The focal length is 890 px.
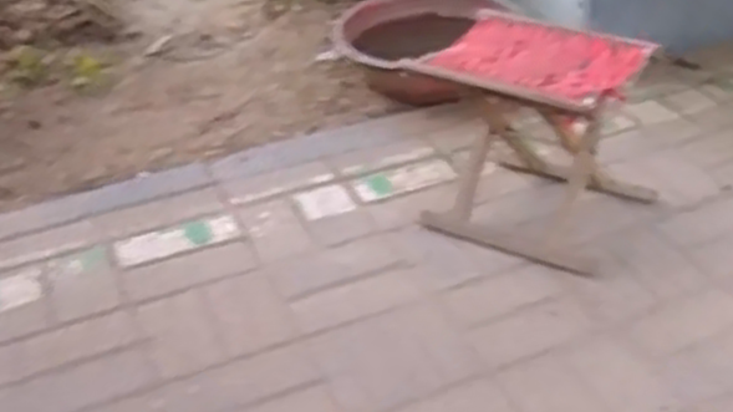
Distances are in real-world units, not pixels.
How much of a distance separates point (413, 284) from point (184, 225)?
435 millimetres

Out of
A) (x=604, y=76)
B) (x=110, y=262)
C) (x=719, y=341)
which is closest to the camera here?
(x=719, y=341)

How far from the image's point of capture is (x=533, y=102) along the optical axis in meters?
1.218

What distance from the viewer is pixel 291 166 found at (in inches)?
67.00

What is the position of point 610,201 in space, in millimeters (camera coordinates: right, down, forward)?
(409, -11, 1462)

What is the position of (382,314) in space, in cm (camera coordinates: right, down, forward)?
(2.6, 15.6, 129.7)

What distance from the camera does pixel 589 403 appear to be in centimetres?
109.4

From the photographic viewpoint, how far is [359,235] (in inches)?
58.48

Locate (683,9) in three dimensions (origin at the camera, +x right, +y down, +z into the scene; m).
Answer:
(0.678, -0.427, 1.857)

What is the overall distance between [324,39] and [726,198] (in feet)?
3.434

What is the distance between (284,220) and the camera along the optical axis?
5.106 feet

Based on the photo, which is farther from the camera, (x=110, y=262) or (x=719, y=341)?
(x=110, y=262)

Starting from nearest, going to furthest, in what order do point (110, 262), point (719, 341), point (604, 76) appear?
point (719, 341), point (604, 76), point (110, 262)

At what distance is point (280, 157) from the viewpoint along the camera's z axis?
1740mm

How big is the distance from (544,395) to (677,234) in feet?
1.358

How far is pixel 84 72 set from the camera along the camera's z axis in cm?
212.1

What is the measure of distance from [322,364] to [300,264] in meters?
0.246

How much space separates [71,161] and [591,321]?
3.576 feet

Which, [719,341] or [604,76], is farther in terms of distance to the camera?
[604,76]

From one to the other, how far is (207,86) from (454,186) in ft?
2.448

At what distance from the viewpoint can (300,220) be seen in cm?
154.8

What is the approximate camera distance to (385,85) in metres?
1.917

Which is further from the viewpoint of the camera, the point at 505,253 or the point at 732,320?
the point at 505,253
